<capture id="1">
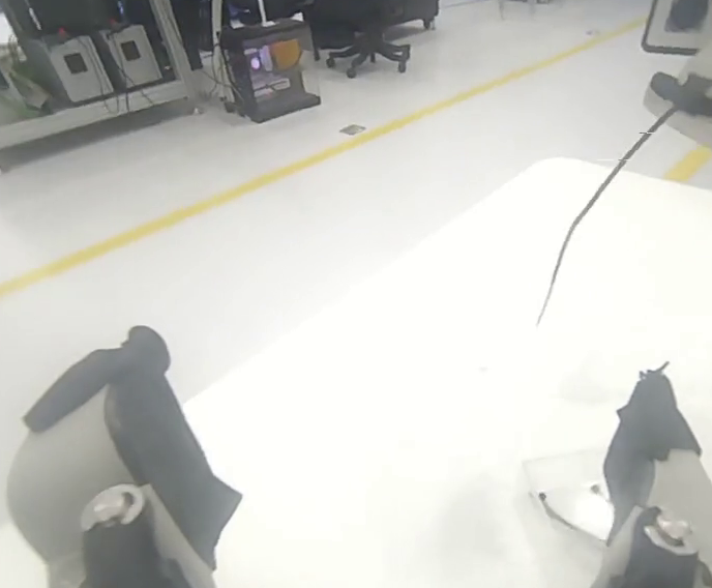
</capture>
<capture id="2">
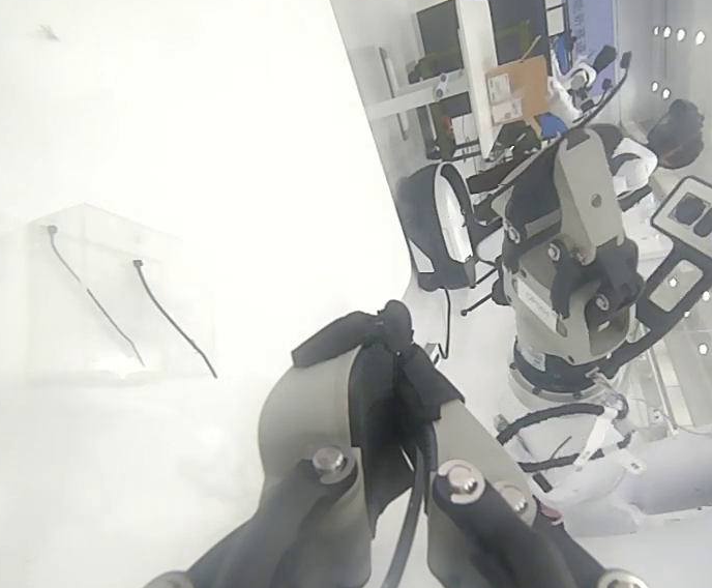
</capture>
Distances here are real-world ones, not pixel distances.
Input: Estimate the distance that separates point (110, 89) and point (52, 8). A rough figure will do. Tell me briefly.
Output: About 5 cm apart.
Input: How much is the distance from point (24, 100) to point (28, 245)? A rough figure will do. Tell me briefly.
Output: They're about 8 cm apart.
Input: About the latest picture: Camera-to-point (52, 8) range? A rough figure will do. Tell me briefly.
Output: Maybe 34 cm.
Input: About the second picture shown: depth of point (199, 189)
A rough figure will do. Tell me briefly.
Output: It's about 42 cm away.
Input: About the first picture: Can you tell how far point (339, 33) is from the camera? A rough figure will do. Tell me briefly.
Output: Point (339, 33) sits about 370 cm away.
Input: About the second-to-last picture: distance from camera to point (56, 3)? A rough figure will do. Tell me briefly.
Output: The depth is 285 cm.
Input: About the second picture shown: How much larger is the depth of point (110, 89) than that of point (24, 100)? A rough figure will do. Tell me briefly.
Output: 5 cm, approximately.
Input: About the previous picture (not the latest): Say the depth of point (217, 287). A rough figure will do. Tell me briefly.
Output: 174 cm, roughly.
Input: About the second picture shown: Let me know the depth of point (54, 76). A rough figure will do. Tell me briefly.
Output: Estimated at 33 cm.
